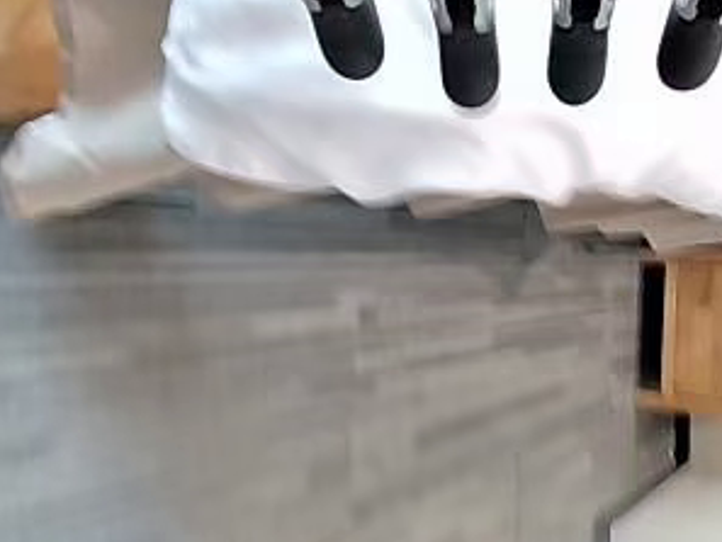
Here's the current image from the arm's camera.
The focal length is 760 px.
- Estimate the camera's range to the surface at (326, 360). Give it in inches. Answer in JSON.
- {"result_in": 37.0}
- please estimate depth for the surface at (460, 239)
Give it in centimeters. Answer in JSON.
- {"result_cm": 111.5}
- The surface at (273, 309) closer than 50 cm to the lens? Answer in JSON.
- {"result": false}
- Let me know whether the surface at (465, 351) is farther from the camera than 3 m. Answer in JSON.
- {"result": false}
